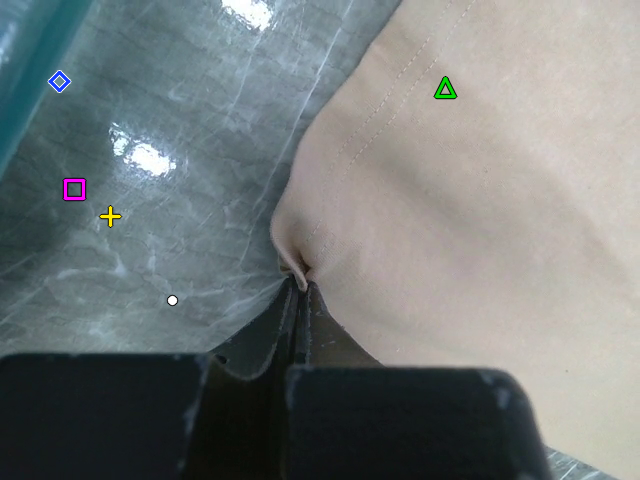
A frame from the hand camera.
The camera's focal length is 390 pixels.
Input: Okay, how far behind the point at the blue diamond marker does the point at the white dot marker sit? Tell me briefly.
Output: Depth difference is 1.5 inches.
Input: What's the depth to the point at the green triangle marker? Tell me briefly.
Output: Roughly 5.9 inches from the viewpoint.
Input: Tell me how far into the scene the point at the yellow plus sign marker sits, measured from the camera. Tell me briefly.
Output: Approximately 5.5 inches.
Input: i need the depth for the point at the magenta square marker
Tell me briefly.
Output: Its depth is about 5.3 inches.
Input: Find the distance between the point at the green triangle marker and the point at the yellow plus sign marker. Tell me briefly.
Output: Roughly 5.3 inches in a straight line.
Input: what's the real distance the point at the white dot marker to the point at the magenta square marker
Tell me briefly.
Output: It's about 2.2 inches.
